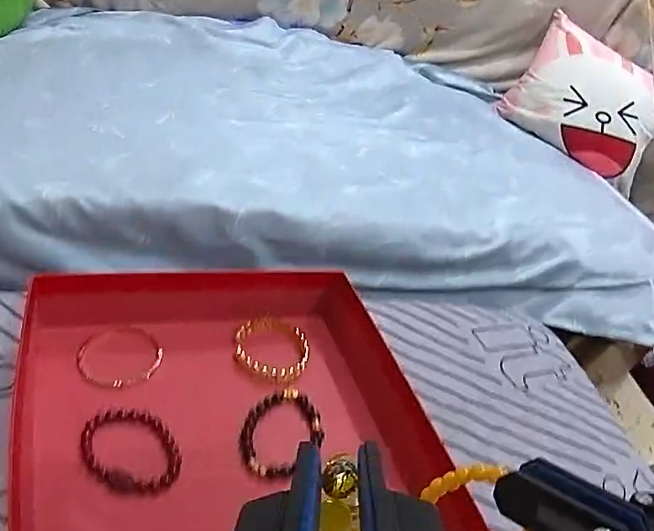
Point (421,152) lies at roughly 75 centimeters from the camera.
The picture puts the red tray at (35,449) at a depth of 26 centimeters.
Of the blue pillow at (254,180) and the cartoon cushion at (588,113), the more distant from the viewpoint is the cartoon cushion.
